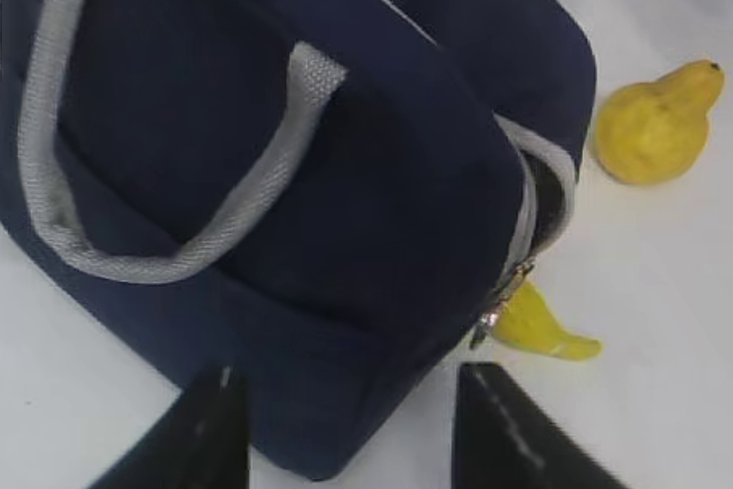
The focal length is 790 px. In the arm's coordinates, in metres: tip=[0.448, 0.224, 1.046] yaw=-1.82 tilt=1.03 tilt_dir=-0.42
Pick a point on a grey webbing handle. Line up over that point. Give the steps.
Grey webbing handle: pixel (314, 75)
Spot straight below the gripper: below the image
Error right in the image ≈ 0.000 m
Error up in the image ≈ 0.103 m
Image right, in the arm's axes = (cos(yaw), sin(yaw)) = (cos(-1.82), sin(-1.82)) = (-0.247, -0.969)
Image up, in the arm's axes = (-sin(yaw), cos(yaw)) = (0.969, -0.247)
Move = error right · image right + error up · image up = 0.000 · (-0.247, -0.969) + 0.103 · (0.969, -0.247) = (0.100, -0.025) m
New position = tip + move = (0.448, 0.224) + (0.100, -0.025) = (0.548, 0.199) m
Distance to move = √(0.100² + (-0.025)²) = 0.103 m
Lined up before moving (within 0.02 m)? 0.103 ≥ 0.02, so no
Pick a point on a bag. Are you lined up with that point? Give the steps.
Bag: pixel (364, 167)
Spot straight below the gripper: below the image
Error right in the image ≈ 0.018 m
Error up in the image ≈ 0.091 m
Image right, in the arm's axes = (cos(yaw), sin(yaw)) = (cos(-1.82), sin(-1.82)) = (-0.247, -0.969)
Image up, in the arm's axes = (-sin(yaw), cos(yaw)) = (0.969, -0.247)
Move = error right · image right + error up · image up = 0.018 · (-0.247, -0.969) + 0.091 · (0.969, -0.247) = (0.084, -0.040) m
New position = tip + move = (0.448, 0.224) + (0.084, -0.040) = (0.532, 0.184) m
Distance to move = √(0.084² + (-0.040)²) = 0.093 m
Lined up (within 0.02 m)? 0.093 ≥ 0.02, so no
